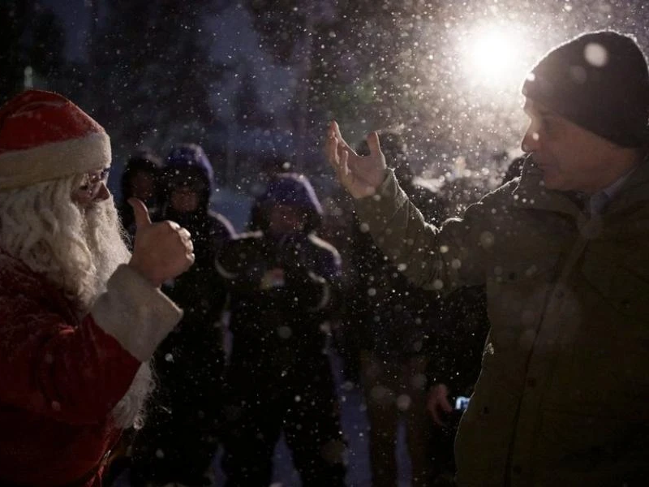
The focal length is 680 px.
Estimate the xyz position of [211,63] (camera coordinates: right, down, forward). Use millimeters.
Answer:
(-2968, -4712, 17806)

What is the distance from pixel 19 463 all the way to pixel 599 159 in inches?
78.8

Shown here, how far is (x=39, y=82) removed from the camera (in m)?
15.1

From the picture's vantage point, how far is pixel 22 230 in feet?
6.24

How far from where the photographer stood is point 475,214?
2.50m

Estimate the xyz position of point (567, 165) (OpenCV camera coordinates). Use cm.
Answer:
(81, -26, 227)

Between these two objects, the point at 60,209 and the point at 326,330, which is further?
the point at 326,330

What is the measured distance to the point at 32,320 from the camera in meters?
1.69

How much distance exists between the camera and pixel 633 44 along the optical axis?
89.0 inches

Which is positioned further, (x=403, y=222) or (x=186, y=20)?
(x=186, y=20)

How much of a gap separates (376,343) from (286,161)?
1354 centimetres

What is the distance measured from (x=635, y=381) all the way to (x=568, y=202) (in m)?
0.60

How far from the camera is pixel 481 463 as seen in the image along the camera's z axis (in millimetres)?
2298

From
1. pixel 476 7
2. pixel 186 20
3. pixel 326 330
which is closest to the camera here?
pixel 326 330

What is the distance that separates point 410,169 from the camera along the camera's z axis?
163 inches

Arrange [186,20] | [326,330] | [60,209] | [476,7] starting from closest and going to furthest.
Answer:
1. [60,209]
2. [326,330]
3. [476,7]
4. [186,20]

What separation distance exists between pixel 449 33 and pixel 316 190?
4658 mm

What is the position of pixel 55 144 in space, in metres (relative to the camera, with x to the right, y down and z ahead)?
(-0.80, -0.29, 2.02)

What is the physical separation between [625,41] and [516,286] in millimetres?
882

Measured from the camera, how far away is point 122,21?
17215 mm

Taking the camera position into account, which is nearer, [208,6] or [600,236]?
[600,236]

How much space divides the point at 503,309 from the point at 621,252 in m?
0.41

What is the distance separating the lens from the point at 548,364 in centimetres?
215
